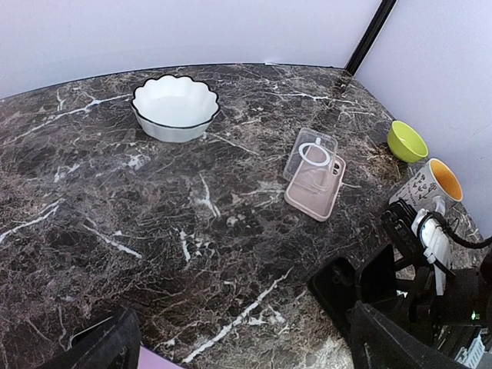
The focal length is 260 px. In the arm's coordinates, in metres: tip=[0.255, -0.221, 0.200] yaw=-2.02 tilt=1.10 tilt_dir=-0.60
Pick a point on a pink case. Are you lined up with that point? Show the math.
Pink case: pixel (315, 188)
Going straight down, the gripper lands at: (193, 345)
Gap right in the image ≈ 0.166 m
Gap up in the image ≈ 0.223 m
Image right, in the arm's axes = (cos(yaw), sin(yaw)) = (cos(-2.02), sin(-2.02)) = (-0.434, -0.901)
Image up, in the arm's axes = (-sin(yaw), cos(yaw)) = (0.901, -0.434)
Move = gap right × image right + gap up × image up = 0.166 × (-0.434, -0.901) + 0.223 × (0.901, -0.434) = (0.129, -0.246) m
Target = tip + move = (0.255, -0.221) + (0.129, -0.246) = (0.384, -0.467) m
Length of the move = √(0.129² + (-0.246)²) = 0.278 m
Lined up (within 0.02 m)? 0.278 ≥ 0.02, so no
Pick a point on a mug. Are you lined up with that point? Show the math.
Mug: pixel (430, 184)
Going straight down, the gripper lands at: (193, 345)
Gap right in the image ≈ 0.324 m
Gap up in the image ≈ 0.191 m
Image right, in the arm's axes = (cos(yaw), sin(yaw)) = (cos(-2.02), sin(-2.02)) = (-0.434, -0.901)
Image up, in the arm's axes = (-sin(yaw), cos(yaw)) = (0.901, -0.434)
Move = gap right × image right + gap up × image up = 0.324 × (-0.434, -0.901) + 0.191 × (0.901, -0.434) = (0.031, -0.375) m
Target = tip + move = (0.255, -0.221) + (0.031, -0.375) = (0.286, -0.596) m
Length of the move = √(0.031² + (-0.375)²) = 0.376 m
Lined up (within 0.02 m)? 0.376 ≥ 0.02, so no
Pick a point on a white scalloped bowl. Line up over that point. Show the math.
White scalloped bowl: pixel (174, 106)
Going straight down, the gripper lands at: (193, 345)
Gap right in the image ≈ -0.070 m
Gap up in the image ≈ 0.356 m
Image right, in the arm's axes = (cos(yaw), sin(yaw)) = (cos(-2.02), sin(-2.02)) = (-0.434, -0.901)
Image up, in the arm's axes = (-sin(yaw), cos(yaw)) = (0.901, -0.434)
Move = gap right × image right + gap up × image up = -0.070 × (-0.434, -0.901) + 0.356 × (0.901, -0.434) = (0.351, -0.091) m
Target = tip + move = (0.255, -0.221) + (0.351, -0.091) = (0.606, -0.312) m
Length of the move = √(0.351² + (-0.091)²) = 0.363 m
Already lined up (within 0.02 m)? 0.363 ≥ 0.02, so no
